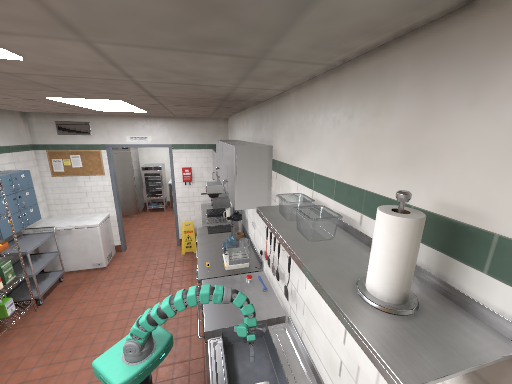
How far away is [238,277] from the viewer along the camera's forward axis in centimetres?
222.1

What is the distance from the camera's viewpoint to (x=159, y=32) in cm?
68.1

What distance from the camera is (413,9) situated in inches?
21.31

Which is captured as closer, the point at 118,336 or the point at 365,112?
the point at 365,112

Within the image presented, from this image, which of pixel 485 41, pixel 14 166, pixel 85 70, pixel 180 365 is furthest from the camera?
pixel 14 166

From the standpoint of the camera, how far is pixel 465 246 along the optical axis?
1.788 ft

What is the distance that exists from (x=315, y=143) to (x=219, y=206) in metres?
3.212

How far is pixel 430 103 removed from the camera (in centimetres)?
60.9

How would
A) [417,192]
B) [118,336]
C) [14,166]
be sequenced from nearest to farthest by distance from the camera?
1. [417,192]
2. [118,336]
3. [14,166]

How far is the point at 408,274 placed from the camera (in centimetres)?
52.9

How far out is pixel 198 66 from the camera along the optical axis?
102.4 centimetres

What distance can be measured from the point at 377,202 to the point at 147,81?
139.8cm

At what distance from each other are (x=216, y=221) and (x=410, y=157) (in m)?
3.212

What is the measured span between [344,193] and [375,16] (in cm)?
62.2

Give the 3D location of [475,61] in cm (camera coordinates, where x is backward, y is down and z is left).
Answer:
(-50.8, -29.7, -49.9)

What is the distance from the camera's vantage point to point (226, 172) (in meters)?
2.377

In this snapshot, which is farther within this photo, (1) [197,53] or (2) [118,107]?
(2) [118,107]

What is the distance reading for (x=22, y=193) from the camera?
3040 mm

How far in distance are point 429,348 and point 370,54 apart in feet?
2.909

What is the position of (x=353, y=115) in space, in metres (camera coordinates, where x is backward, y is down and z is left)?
(-0.907, -0.311, -0.396)

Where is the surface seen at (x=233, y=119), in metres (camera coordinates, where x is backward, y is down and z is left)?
(-3.748, -1.216, 0.378)

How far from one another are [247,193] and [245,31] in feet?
4.445

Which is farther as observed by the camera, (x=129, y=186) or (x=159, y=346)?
(x=129, y=186)
